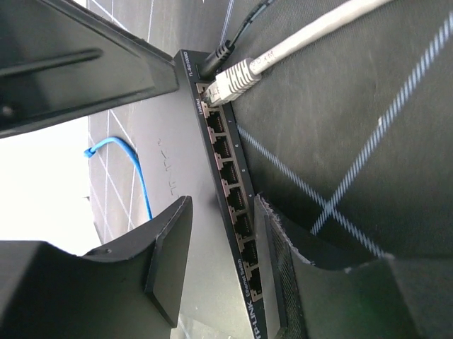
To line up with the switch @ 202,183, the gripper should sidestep left.
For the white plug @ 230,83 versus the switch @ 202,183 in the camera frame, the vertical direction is up.
